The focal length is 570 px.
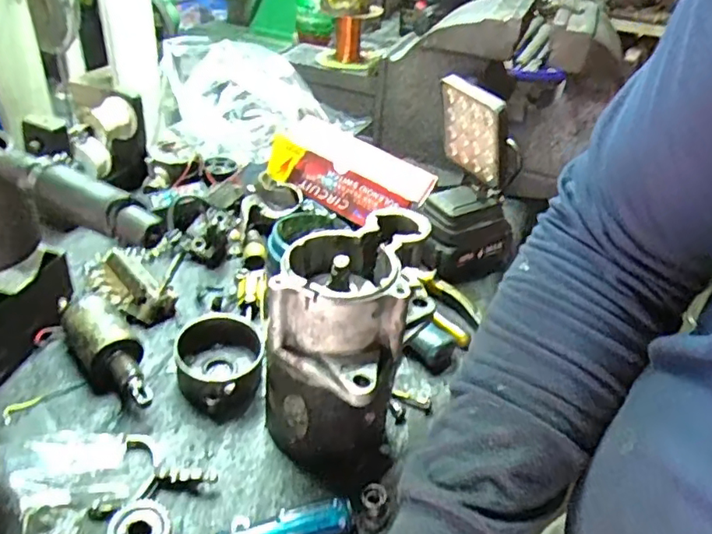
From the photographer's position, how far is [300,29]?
108.3cm

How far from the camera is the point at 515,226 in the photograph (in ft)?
2.81

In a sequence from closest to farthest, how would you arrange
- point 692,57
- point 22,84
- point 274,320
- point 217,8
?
point 692,57, point 274,320, point 22,84, point 217,8

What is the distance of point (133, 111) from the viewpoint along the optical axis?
0.73 metres

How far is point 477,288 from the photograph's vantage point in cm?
71.1

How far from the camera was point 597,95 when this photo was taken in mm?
765

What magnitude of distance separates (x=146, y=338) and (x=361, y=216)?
29.6 centimetres

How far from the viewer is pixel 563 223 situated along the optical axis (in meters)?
0.34

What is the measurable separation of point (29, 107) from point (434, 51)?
0.89 metres

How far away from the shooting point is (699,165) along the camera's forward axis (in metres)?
0.26

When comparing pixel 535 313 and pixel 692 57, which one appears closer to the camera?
pixel 692 57

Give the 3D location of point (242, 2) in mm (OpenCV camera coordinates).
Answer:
(-346, -807, 1749)

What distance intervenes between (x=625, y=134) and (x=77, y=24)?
183.0 centimetres

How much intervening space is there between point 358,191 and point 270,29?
38.93 inches

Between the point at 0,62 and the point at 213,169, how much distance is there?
0.63 metres

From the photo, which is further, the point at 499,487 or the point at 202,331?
the point at 202,331

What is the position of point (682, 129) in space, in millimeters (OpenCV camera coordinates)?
(151, -64, 266)

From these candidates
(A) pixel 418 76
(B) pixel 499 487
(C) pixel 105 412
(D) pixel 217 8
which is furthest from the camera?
(D) pixel 217 8

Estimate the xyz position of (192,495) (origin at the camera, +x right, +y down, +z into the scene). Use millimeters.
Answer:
(-132, 186, 466)

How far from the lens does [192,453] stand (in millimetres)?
492

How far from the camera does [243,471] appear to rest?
48.8cm

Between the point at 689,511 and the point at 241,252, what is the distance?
0.56 meters

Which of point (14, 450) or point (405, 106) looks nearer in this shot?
point (14, 450)
